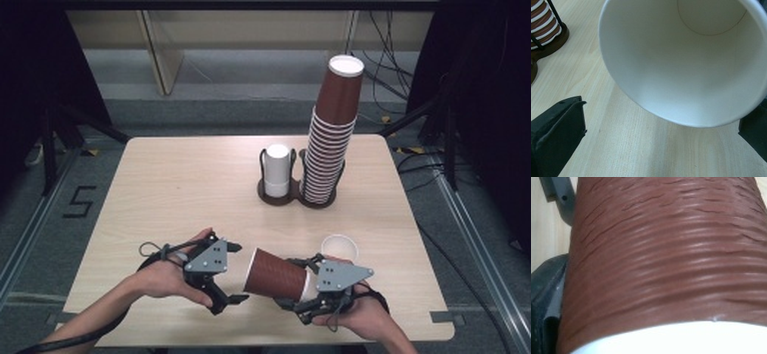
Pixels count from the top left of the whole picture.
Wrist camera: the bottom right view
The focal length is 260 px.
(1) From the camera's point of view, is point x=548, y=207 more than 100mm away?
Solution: yes
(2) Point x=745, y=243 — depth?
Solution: 5.6cm from the camera.
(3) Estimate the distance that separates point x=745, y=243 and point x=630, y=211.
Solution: It comes to 2.7cm.
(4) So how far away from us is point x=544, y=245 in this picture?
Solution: Roughly 26.5cm.
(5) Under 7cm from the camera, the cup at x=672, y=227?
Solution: yes
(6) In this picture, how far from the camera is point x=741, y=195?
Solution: That's 6.6cm.
